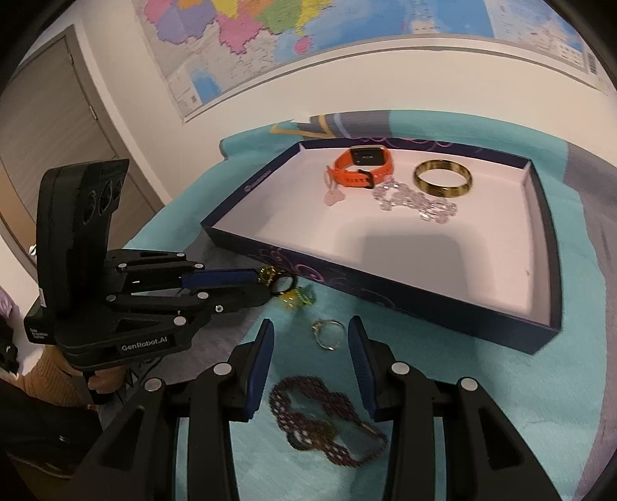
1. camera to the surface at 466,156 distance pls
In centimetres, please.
Approx. 18.4 cm.
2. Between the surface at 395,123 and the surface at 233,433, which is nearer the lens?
The surface at 233,433.
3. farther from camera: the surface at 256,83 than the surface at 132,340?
Yes.
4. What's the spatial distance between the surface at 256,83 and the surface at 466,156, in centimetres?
Approx. 39.3 cm.
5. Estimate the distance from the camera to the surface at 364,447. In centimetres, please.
Approx. 8.9 cm.
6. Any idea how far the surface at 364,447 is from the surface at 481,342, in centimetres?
Approx. 8.3 cm.
